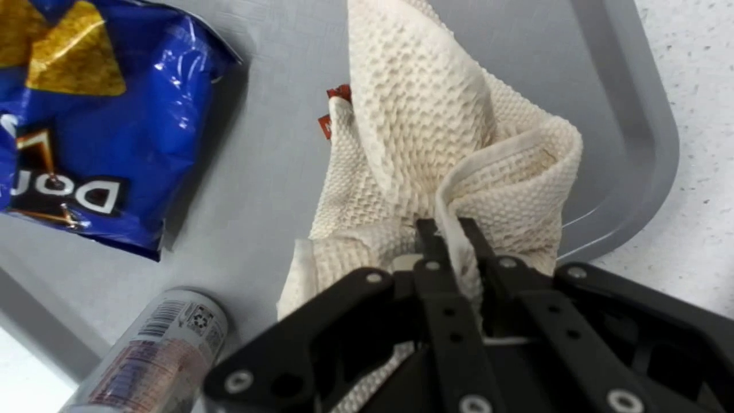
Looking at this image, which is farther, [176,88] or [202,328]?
[202,328]

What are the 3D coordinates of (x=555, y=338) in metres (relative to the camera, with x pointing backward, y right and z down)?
(-0.090, 0.039, 0.028)

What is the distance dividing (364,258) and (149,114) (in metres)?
0.131

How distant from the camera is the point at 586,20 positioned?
0.208 metres

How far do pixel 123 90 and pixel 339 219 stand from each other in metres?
0.114

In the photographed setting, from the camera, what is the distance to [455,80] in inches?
6.11

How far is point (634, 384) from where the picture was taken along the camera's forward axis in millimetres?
75

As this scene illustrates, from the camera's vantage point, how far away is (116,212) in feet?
0.701

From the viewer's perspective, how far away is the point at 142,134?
0.667 ft

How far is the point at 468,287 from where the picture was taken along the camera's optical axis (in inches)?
4.96

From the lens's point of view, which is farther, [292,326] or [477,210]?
[477,210]

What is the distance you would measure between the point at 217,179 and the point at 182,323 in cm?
9.0

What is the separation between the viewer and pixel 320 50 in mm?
217

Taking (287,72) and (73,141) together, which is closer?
(73,141)

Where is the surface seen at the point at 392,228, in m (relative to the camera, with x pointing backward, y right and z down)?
(-0.161, 0.009, 0.008)

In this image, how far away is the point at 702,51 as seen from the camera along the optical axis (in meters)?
0.215

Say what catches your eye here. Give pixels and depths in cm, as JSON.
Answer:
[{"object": "bag", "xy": [108, 132], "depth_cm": 19.4}, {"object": "cloth", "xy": [413, 126], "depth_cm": 16.0}, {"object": "can", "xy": [155, 355], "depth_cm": 23.0}]

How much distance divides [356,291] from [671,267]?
246 mm
